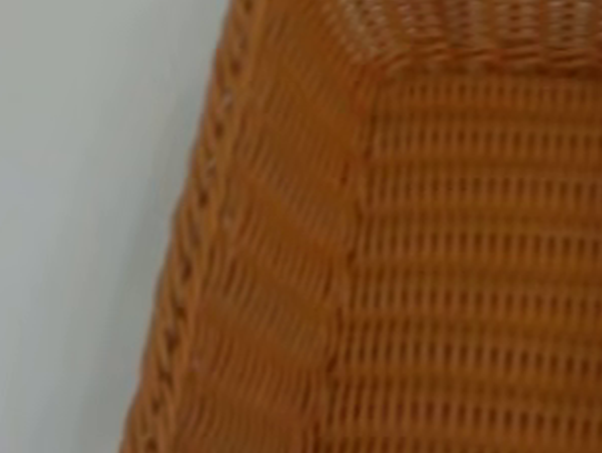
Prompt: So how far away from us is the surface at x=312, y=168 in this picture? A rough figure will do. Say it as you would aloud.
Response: forty-eight centimetres

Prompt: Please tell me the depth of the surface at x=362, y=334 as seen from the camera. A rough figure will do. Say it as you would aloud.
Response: forty-seven centimetres

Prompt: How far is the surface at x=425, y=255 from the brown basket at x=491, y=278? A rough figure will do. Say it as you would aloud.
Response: three centimetres

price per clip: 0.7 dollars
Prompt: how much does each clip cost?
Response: each clip costs 0.7 dollars.

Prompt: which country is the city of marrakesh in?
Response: marrakesh is in morocco.

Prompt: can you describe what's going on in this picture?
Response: it's a blurry close-up looking into a woven, orangey-brown wicker basket, with its braided rim running up the left side. a plain pale grey surface shows to the left of it, and nothing else is in view.

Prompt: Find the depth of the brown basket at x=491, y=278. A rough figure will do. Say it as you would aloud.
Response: forty-seven centimetres

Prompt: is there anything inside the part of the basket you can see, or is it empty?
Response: it looks empty

